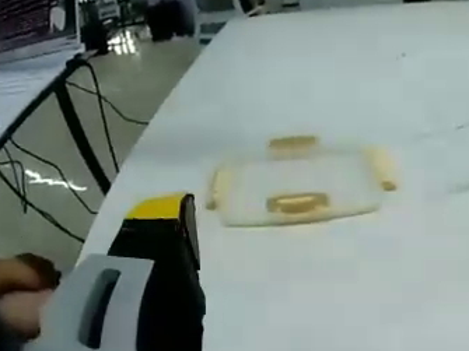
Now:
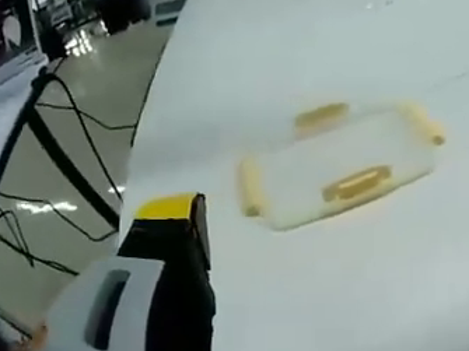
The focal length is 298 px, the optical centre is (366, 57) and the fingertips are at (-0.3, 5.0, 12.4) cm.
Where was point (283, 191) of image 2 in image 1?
[241, 196]
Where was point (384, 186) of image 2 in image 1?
[325, 212]
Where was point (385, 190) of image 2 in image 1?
[327, 217]
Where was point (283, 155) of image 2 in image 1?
[253, 170]
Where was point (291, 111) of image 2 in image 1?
[271, 134]
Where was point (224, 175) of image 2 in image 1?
[204, 176]
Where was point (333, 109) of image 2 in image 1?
[304, 140]
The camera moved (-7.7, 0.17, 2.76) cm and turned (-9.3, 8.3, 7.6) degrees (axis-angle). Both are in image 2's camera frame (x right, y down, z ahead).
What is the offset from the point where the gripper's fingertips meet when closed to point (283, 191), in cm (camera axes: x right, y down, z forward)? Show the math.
Same point in image 1: (241, 196)
Lens distortion: too large to triangulate
Depth by eye ≈ 25.4 cm
Right of the camera ≈ -7.8 cm
Down from the camera ≈ 12.7 cm
From the fingertips = (right, down, depth) − fingertips = (-7.8, 12.7, 25.4) − (-0.3, 5.0, 12.4) = (-7.5, 7.7, 13.0) cm
Between the fingers? no
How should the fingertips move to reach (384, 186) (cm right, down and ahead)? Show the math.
Same point in image 1: (325, 212)
Lens distortion: noticeable, but triangulation still works here
Corrected for the turn = (325, 212) rotated by (9.3, -8.3, -7.6) degrees = (301, 164)
Parallax in x = 301 − 384 = -83 px
Pixels from centre = 301 − 366 = -65 px
Depth = (focal length × move right − pixels from centre × move ahead) ÷ parallax = (298 × (-7.7) − (-65) × 2.76) ÷ (-83) = (-2294.6 − (-179.4)) ÷ (-83) = -2115.2 ÷ (-83) = 25.5 cm
Right of the camera ≈ 1.7 cm
Down from the camera ≈ 11.8 cm
From the fingertips = (right, down, depth) − fingertips = (1.7, 11.8, 25.5) − (-0.3, 5.0, 12.4) = (2.0, 6.8, 13.1) cm
Between the fingers? no
